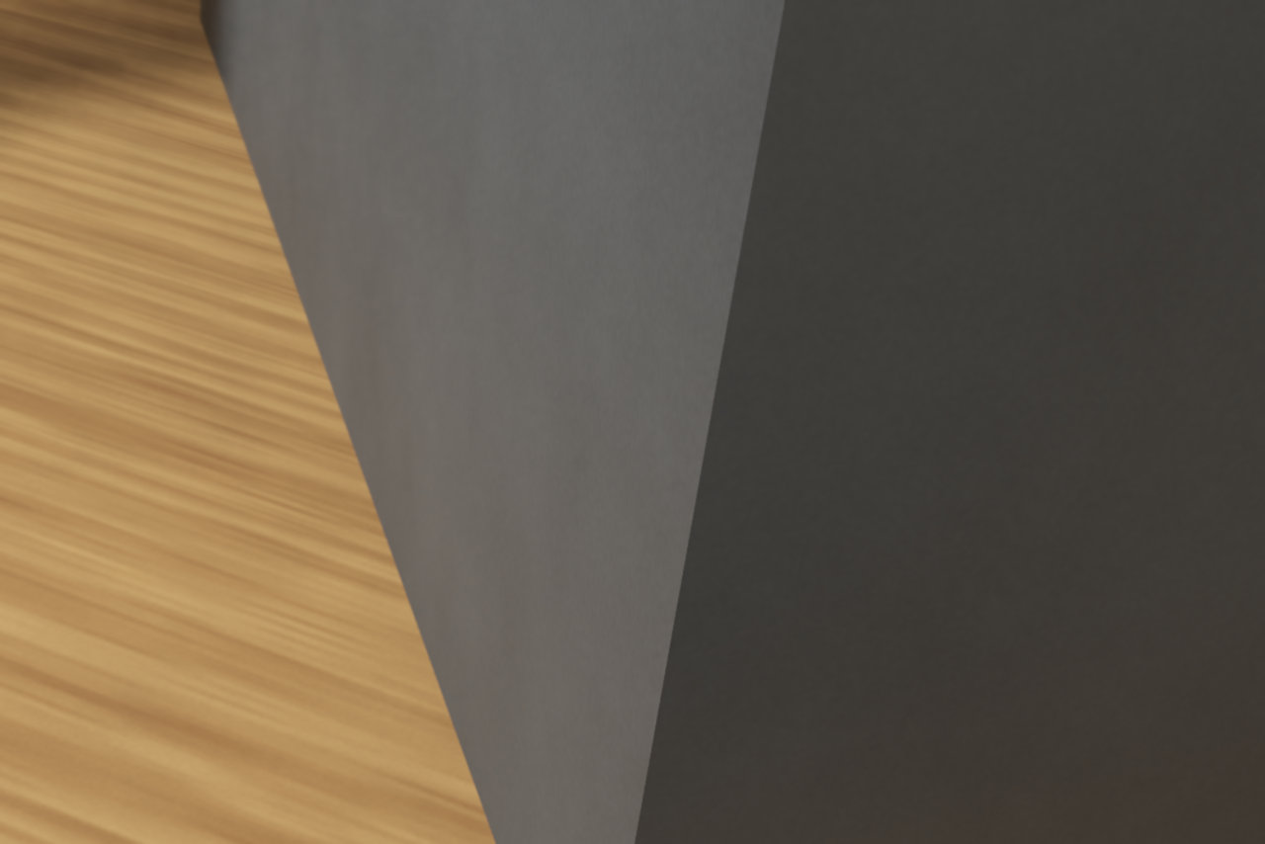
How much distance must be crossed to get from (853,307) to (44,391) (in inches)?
8.35

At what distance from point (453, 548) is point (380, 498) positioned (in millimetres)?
51

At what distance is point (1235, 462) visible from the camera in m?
0.194

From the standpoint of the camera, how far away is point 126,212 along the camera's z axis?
1.354 ft

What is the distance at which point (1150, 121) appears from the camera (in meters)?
0.169

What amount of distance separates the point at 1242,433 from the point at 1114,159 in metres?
0.039

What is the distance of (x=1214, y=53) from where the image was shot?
167mm

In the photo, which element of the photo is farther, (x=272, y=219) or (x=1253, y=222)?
(x=272, y=219)

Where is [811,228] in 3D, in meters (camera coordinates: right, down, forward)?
(0.016, -0.017, 0.163)

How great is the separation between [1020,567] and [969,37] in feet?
0.195

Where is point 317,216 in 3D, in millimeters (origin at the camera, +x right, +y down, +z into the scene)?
(-62, -40, 363)

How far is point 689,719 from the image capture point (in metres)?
0.188

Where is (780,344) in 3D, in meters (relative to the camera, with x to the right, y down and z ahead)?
(0.013, -0.007, 0.168)

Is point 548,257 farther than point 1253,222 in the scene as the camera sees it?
Yes

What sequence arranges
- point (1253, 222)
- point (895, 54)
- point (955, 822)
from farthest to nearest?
point (955, 822), point (1253, 222), point (895, 54)

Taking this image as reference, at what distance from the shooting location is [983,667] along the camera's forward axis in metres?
0.197

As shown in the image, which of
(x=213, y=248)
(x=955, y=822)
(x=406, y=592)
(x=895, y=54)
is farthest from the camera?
(x=213, y=248)

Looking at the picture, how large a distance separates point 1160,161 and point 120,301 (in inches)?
9.98

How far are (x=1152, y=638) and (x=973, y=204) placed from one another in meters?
0.062

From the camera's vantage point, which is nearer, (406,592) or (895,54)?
(895,54)

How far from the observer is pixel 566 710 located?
0.708 ft

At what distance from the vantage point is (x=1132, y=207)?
17.3 centimetres

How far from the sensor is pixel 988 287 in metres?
0.172
